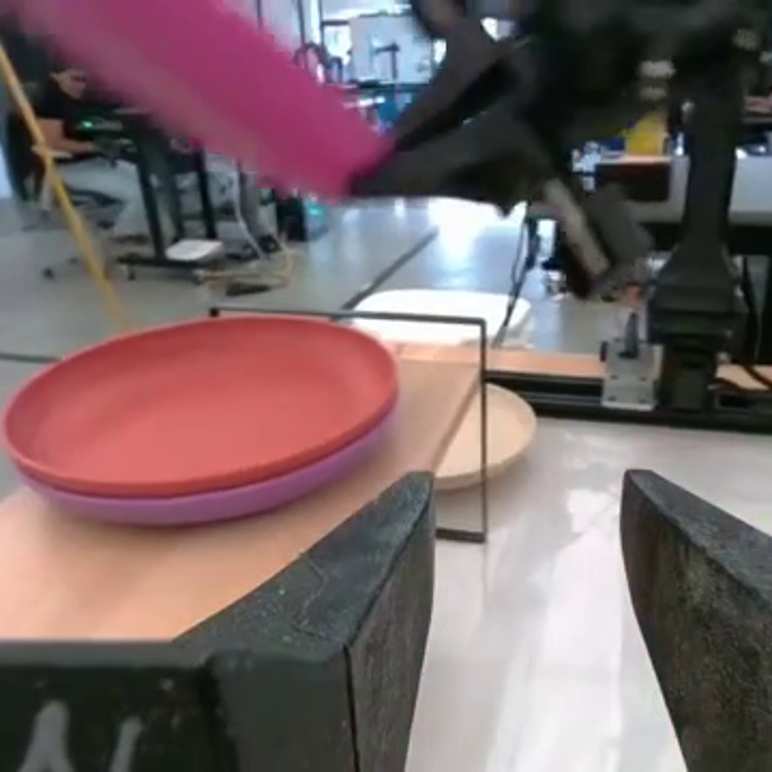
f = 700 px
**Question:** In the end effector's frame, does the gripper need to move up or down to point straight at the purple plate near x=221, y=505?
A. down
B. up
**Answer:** A

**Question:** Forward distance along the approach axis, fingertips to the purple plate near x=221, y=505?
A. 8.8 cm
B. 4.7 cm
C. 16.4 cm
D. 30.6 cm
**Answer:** C

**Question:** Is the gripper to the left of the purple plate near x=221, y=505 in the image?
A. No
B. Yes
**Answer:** A

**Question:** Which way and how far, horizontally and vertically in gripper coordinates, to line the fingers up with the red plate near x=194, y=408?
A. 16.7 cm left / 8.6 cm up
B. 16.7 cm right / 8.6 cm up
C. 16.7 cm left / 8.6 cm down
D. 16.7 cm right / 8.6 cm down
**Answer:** C

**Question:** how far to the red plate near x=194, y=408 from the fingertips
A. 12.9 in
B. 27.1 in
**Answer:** A

